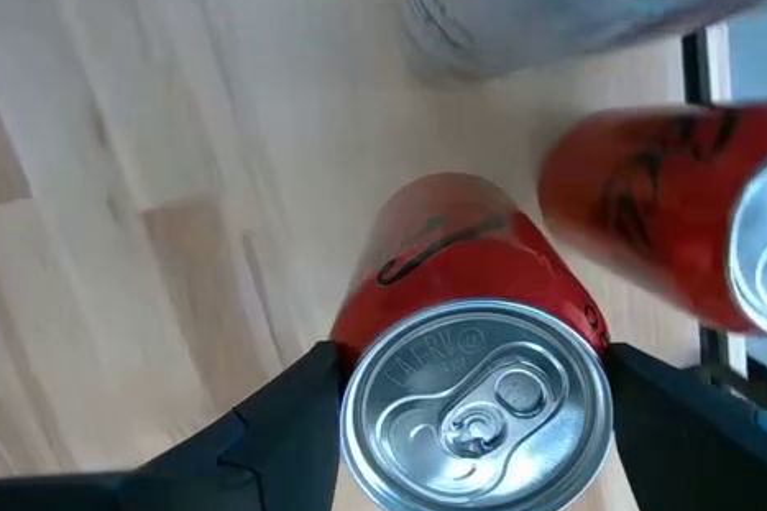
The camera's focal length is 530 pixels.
- the red cola can at column 746, row 204 offset from fingertips along pointing direction: 0.025m.
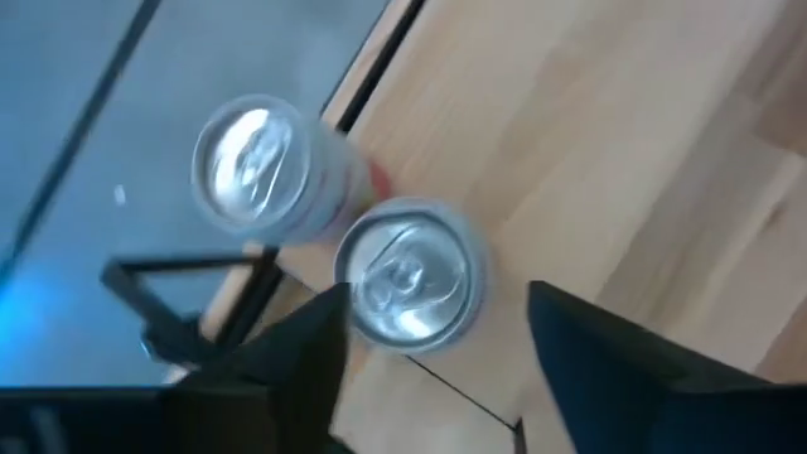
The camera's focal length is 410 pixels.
- the dark-topped metal can at column 286, row 183 offset from fingertips along pointing direction: 0.059m.
